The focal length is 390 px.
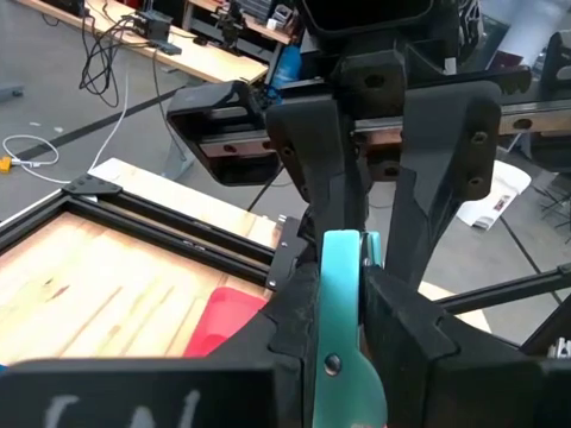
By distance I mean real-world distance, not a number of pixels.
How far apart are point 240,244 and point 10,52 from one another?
3.45 m

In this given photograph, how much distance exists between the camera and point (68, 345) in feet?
1.30

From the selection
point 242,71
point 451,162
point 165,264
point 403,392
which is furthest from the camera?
point 242,71

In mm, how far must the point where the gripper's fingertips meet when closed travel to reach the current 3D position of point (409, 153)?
51

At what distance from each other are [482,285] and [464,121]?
289.0 cm

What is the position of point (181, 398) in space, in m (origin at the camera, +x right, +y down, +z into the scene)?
(-0.009, 0.017, 0.035)

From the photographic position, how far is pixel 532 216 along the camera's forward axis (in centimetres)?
439.1

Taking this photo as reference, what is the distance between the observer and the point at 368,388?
0.293 ft

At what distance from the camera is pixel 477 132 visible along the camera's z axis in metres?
0.12

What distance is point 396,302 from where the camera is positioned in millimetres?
77

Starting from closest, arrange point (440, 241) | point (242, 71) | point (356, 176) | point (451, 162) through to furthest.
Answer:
1. point (451, 162)
2. point (356, 176)
3. point (242, 71)
4. point (440, 241)

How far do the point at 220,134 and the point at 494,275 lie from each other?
3.16 meters

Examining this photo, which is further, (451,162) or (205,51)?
(205,51)

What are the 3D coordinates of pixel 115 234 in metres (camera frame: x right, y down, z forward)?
(-0.239, 0.030, 0.556)

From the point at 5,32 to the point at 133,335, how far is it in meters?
3.97

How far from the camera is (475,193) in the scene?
0.15m

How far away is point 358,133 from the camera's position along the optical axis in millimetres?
154

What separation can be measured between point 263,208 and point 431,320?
246.9cm

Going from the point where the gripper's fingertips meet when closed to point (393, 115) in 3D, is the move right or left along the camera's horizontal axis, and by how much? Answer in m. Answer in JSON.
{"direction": "right", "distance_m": 0.026}

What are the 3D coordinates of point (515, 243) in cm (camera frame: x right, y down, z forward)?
(220.1, 27.9, 353.7)

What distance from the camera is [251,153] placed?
0.590ft

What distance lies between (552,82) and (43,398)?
159mm

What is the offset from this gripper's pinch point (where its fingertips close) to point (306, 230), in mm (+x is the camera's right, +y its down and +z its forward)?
(13, 2, 426)

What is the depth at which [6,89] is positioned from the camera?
2537 mm

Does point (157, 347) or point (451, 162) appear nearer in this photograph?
point (451, 162)

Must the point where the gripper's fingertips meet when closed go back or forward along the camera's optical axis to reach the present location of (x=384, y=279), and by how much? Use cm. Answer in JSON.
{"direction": "back", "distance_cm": 1.8}
